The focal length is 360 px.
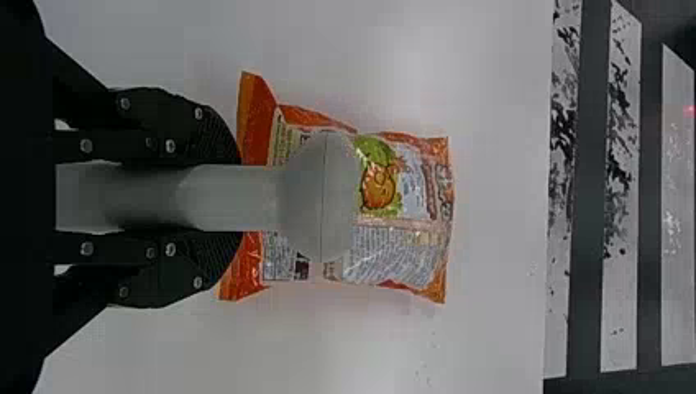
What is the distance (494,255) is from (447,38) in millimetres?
275

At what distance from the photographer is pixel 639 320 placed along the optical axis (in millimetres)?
2155

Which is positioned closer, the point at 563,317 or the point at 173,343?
the point at 173,343

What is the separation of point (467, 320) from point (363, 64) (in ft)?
1.026

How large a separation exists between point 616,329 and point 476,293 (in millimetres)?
2186

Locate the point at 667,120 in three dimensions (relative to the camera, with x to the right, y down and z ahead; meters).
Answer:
(2.250, -0.538, 2.537)

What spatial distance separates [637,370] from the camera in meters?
2.105

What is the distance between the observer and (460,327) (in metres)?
0.414

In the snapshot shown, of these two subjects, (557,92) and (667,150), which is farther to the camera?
(667,150)

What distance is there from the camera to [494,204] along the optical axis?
1.495 feet

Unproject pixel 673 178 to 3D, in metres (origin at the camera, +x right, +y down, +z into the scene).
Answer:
(2.290, -0.124, 2.528)

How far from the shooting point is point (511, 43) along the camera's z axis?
495 mm

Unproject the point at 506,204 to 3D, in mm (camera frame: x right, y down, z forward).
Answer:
(200, 12, 466)

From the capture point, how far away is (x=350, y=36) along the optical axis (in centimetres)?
35.9

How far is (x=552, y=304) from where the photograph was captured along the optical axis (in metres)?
1.732

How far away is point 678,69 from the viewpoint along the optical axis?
2696 mm

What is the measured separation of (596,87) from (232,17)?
2395 mm

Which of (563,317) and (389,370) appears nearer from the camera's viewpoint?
(389,370)

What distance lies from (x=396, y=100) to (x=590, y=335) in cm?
211.0

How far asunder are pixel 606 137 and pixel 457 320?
2236 mm

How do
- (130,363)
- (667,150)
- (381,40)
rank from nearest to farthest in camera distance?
(130,363)
(381,40)
(667,150)

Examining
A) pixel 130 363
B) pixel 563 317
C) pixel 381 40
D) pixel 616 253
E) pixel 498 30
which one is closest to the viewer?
pixel 130 363

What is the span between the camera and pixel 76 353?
0.781 feet
